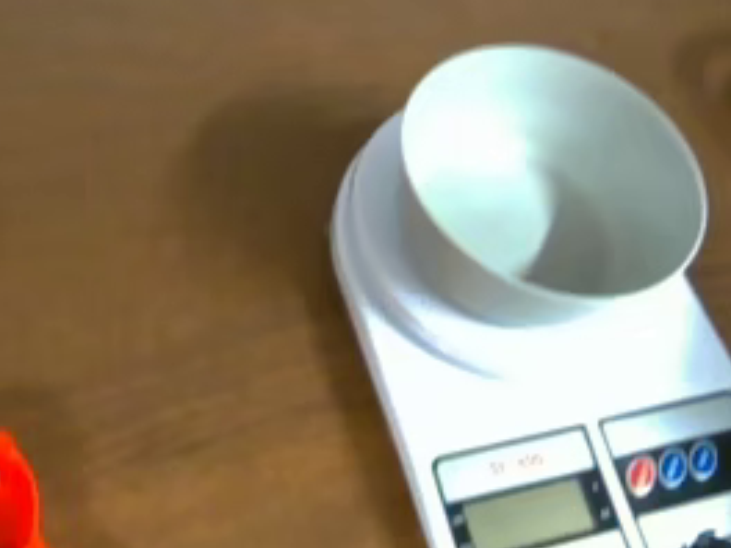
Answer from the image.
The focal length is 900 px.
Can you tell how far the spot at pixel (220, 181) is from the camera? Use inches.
16.3 in
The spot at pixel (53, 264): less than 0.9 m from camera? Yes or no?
yes
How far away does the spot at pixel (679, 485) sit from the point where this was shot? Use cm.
36.9 cm
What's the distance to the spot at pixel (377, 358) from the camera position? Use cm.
36.2 cm
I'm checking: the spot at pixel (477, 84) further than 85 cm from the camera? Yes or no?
no
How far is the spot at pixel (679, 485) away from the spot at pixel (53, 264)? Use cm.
26.9 cm
